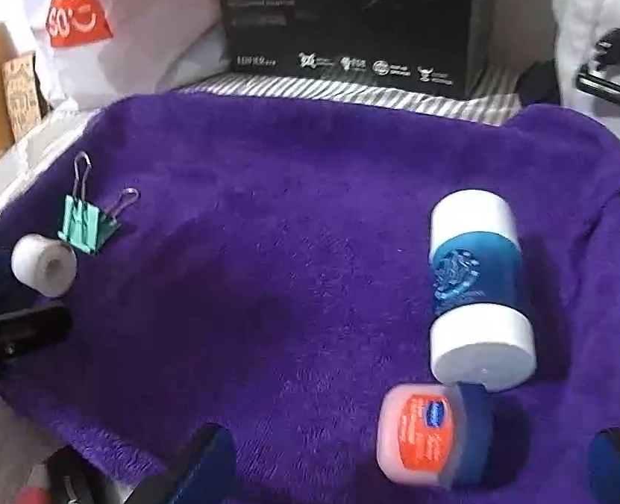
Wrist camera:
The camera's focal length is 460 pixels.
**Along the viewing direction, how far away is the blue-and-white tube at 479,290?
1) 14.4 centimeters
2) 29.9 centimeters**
1

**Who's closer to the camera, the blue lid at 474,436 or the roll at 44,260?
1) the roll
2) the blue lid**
2

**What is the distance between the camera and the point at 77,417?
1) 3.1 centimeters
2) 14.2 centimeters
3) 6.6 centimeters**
2

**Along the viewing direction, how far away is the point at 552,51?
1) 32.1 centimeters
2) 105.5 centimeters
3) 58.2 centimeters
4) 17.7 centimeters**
1

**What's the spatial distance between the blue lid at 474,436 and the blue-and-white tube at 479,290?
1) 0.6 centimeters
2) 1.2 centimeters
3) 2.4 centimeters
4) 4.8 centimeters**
4

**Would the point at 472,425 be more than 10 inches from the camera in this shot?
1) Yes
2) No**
2

